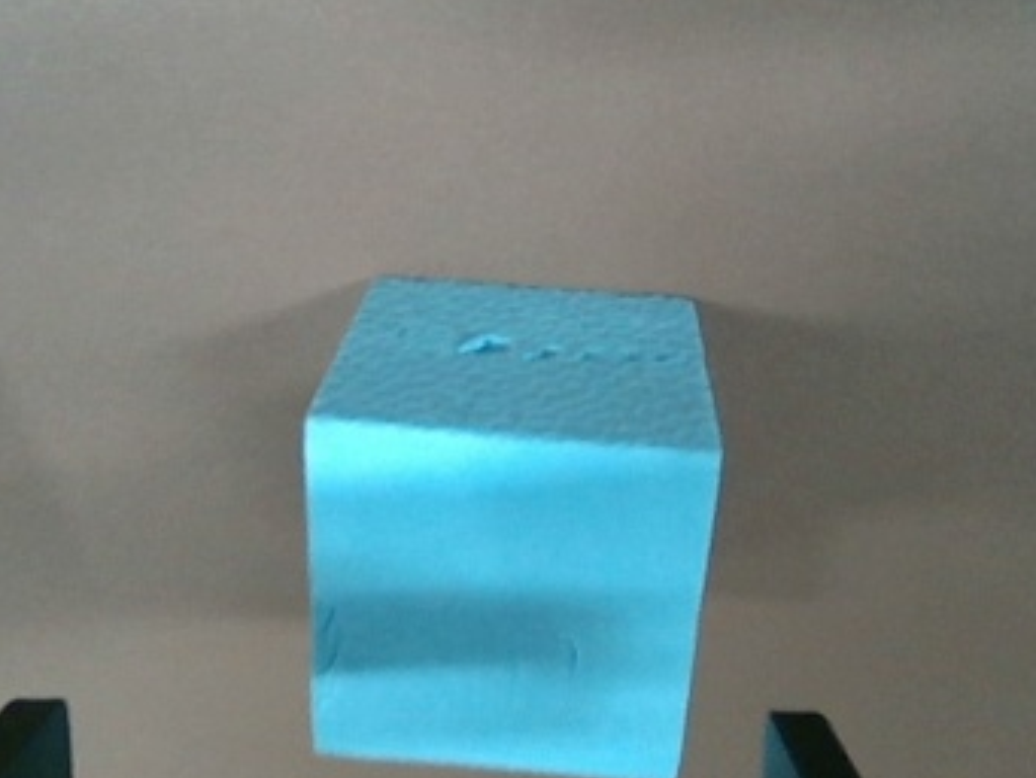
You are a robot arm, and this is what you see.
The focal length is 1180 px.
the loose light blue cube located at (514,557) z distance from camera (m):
0.172
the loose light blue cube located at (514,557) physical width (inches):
2.3
